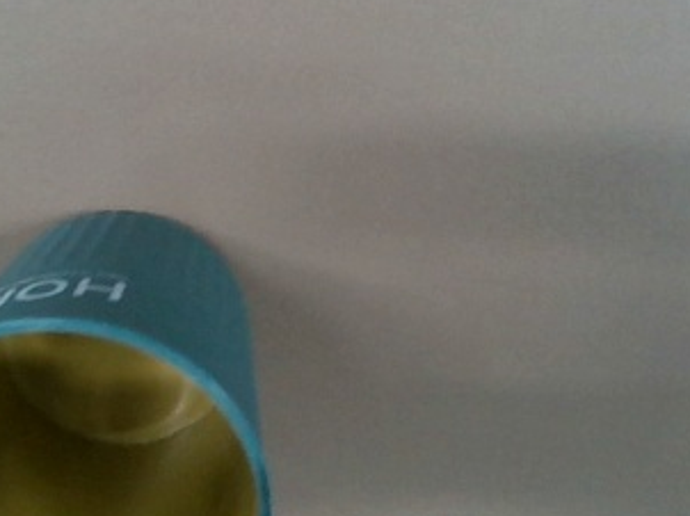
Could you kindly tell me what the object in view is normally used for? It is normally used for holding a drink.
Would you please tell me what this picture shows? It shows part of a teal cup with white lettering and a yellowish inside, against a plain greyish surface.
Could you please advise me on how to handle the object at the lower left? Hold it gently around its outer wall, without squeezing hard enough to dent it.
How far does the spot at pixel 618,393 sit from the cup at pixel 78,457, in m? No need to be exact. 0.17 m.
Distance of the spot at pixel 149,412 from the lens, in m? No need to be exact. 0.27 m.
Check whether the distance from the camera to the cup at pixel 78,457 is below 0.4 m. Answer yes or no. Yes.
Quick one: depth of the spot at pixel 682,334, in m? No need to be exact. 0.28 m.
